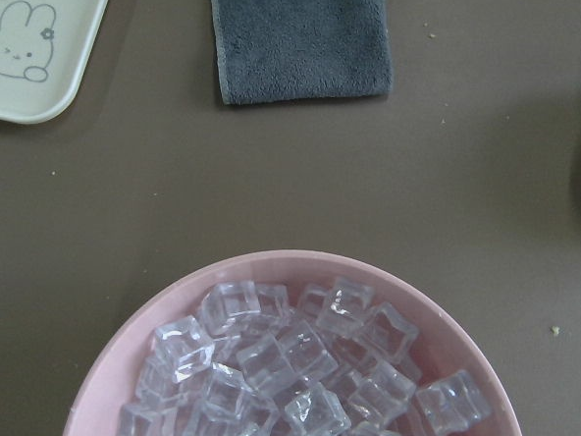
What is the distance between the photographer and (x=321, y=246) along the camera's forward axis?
30.9 centimetres

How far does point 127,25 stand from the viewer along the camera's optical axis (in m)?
0.34

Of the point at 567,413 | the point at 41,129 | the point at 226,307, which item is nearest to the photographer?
the point at 226,307

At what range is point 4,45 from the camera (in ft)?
1.11

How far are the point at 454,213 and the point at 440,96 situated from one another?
0.283 feet

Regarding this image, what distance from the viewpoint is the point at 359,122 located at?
32.7 cm

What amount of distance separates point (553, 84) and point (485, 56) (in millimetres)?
52

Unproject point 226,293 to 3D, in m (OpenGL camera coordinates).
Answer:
(-0.033, -0.038, -0.231)

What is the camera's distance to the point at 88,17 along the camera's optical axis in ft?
1.12

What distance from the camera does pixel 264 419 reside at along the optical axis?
243 millimetres

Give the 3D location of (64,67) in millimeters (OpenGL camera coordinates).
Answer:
(-168, 112, -334)

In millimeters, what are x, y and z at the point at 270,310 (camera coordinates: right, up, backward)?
(-11, -50, -243)

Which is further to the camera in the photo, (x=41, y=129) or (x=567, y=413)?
(x=41, y=129)

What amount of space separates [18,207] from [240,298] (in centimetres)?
19.1

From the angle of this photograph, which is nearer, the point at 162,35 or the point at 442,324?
the point at 442,324

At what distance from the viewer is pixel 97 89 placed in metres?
0.33

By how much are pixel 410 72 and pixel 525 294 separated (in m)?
0.17

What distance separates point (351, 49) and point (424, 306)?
0.20 metres

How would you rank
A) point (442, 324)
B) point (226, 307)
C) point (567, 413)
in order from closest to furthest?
point (442, 324), point (226, 307), point (567, 413)

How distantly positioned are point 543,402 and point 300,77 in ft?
0.87

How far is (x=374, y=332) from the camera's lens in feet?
0.76

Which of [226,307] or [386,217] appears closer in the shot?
[226,307]

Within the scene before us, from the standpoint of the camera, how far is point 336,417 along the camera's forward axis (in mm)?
239
